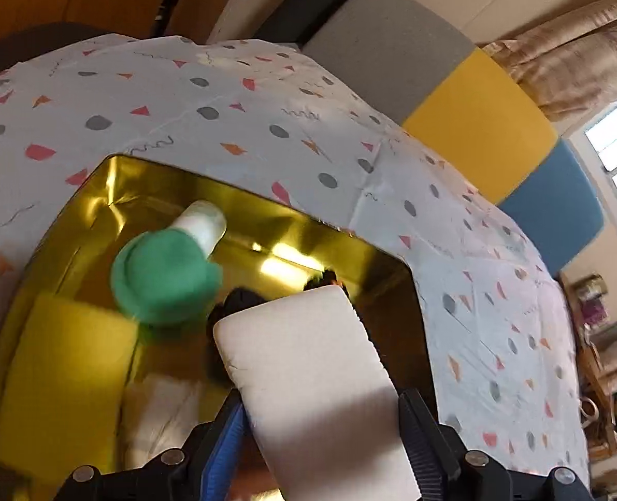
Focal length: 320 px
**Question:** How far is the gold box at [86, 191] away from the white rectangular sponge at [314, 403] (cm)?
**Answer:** around 19.9 cm

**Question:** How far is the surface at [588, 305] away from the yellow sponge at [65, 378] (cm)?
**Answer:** around 173.6 cm

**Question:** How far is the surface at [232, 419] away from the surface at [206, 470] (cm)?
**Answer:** around 2.7 cm

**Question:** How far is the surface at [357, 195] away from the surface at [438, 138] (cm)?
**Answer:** around 59.5 cm

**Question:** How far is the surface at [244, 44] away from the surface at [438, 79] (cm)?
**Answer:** around 53.1 cm

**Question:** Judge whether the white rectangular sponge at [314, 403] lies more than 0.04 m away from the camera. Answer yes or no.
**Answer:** yes

